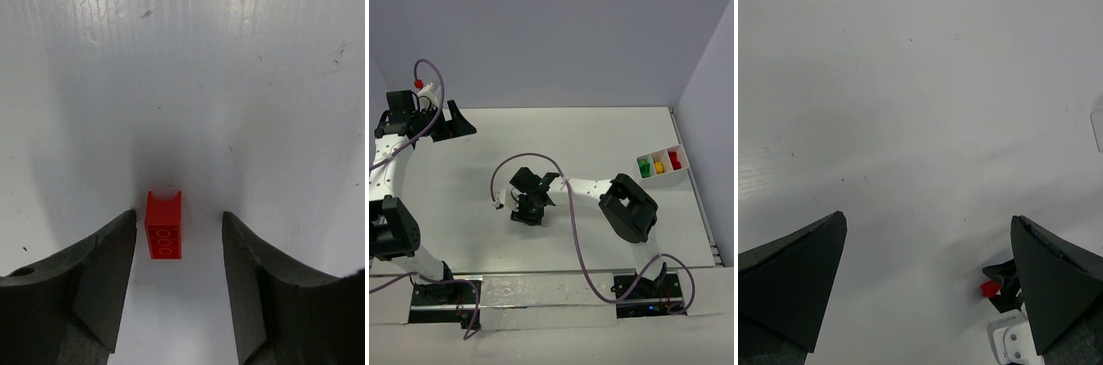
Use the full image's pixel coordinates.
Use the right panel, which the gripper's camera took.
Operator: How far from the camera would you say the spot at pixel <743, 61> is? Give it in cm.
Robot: It's roughly 32.1 centimetres from the lens.
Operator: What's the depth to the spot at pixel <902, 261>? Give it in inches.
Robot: The spot at pixel <902, 261> sits about 15.5 inches away.
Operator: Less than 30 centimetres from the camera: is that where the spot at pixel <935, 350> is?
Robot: Nope.
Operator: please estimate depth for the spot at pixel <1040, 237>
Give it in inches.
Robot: Close to 4.2 inches.
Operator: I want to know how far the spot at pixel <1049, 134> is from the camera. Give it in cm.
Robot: 54.7 centimetres or so.
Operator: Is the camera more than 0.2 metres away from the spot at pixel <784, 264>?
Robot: Nope.
